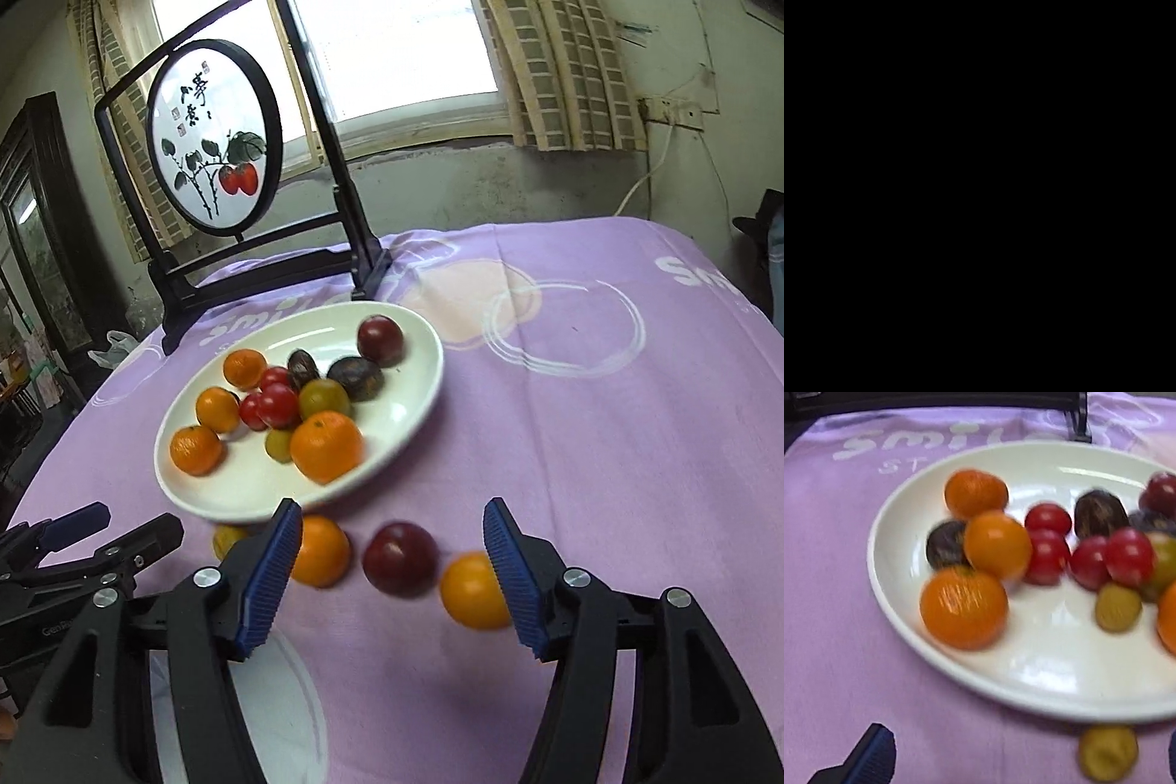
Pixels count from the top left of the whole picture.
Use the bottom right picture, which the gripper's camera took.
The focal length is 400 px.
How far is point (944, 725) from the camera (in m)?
0.182
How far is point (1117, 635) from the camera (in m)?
0.215
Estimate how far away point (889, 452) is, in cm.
34.0
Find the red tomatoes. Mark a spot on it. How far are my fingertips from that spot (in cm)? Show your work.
Where the fingertips would meet: pixel (1030, 729), depth ≈ 13.1 cm
Red tomatoes: pixel (1127, 554), depth ≈ 19.2 cm
Forward = object depth − fingertip depth = 19.2 − 13.1 = 6.1 cm
Right of the fingertips ≈ 4.8 cm
Down from the fingertips ≈ -7.0 cm
Distance = √(forward² + right² + down²) = √(6.1² + 4.8² + (-7.0)²) = 10.5 cm
